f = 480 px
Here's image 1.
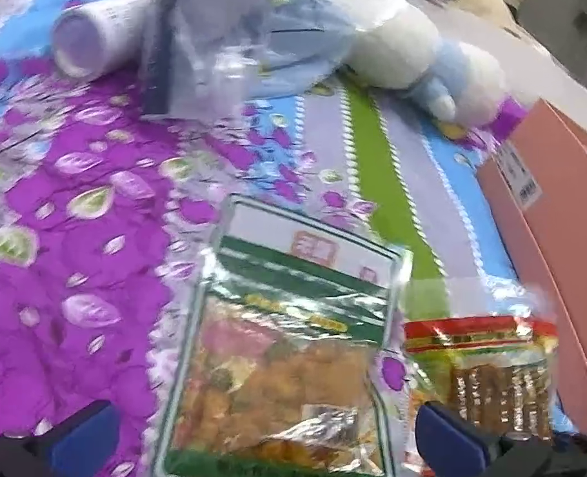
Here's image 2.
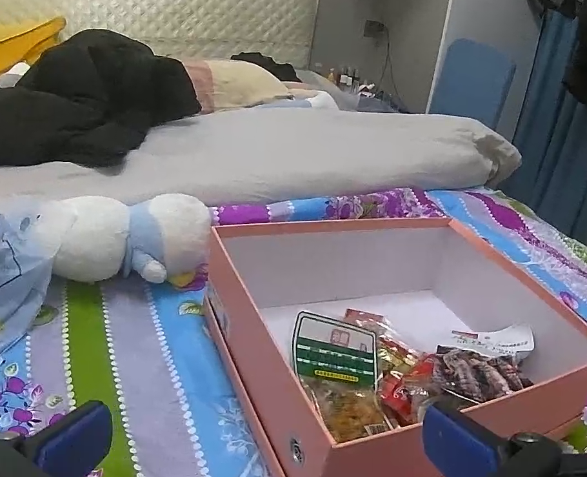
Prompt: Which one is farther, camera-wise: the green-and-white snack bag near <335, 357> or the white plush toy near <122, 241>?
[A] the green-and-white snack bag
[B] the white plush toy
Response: B

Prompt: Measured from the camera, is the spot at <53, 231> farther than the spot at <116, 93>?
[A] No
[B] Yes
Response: A

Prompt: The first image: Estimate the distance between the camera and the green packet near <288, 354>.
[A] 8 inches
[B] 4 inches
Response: A

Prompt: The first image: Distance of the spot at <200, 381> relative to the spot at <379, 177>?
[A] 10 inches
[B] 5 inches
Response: A

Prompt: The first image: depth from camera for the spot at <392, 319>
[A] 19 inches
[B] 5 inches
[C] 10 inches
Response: C

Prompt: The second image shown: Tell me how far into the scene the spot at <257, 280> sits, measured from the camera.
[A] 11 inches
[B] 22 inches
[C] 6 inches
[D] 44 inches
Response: B

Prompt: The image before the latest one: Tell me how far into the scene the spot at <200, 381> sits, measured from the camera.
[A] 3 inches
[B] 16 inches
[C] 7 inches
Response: C

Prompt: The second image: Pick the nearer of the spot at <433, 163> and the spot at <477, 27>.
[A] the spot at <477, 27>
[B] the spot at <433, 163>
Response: B

